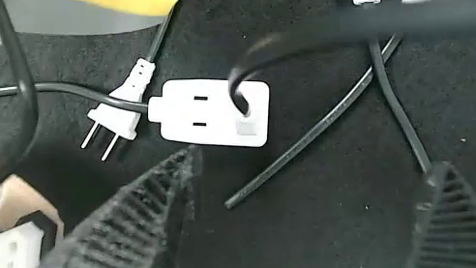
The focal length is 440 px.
Quick check: width of the outlet at (206, 113), in inches? Leave out the unit. 1.2
How long is the outlet at (206, 113) please, in inches? Leave out the unit. 2.3
What depth does the camera see the outlet at (206, 113) at, in inches? Leave out the unit. 7.9
